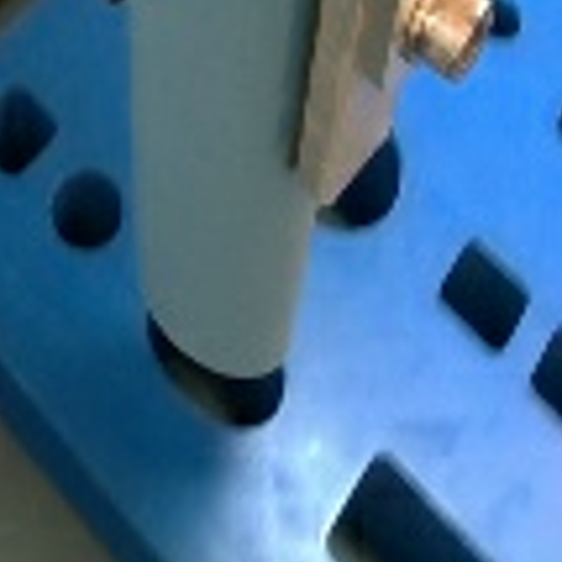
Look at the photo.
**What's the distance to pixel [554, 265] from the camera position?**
about 27.3 centimeters

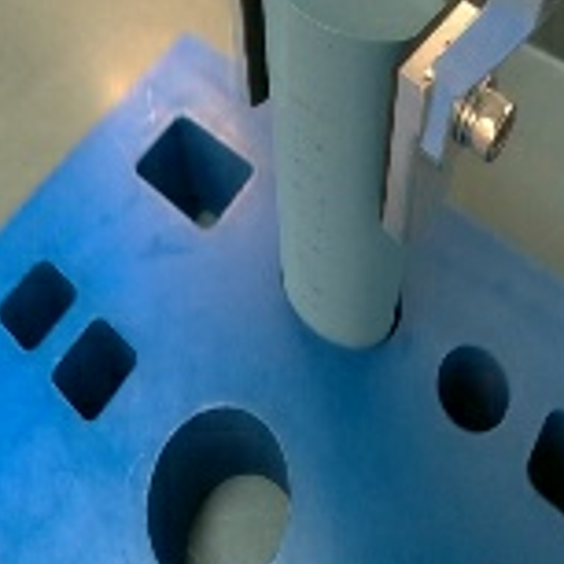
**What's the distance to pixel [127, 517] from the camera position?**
about 17.5 centimeters

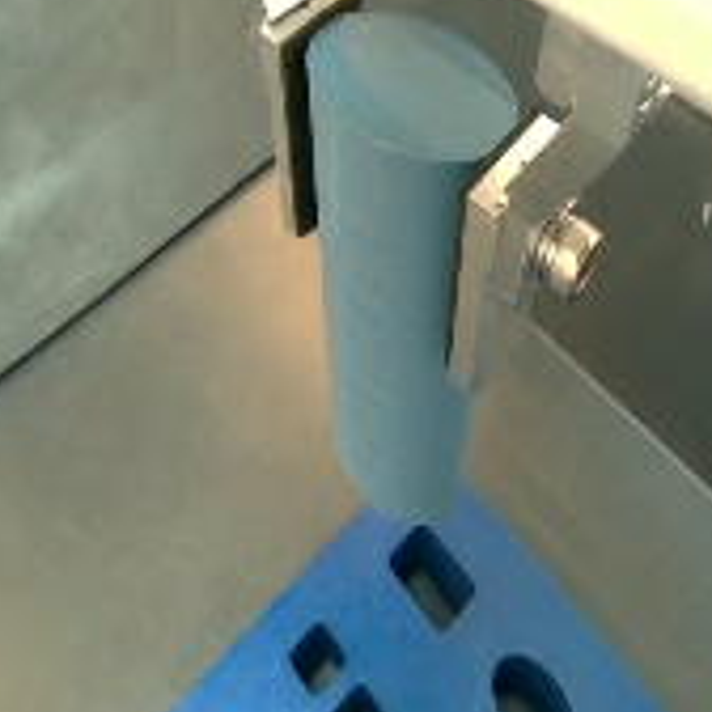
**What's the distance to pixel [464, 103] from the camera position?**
about 11.5 centimeters

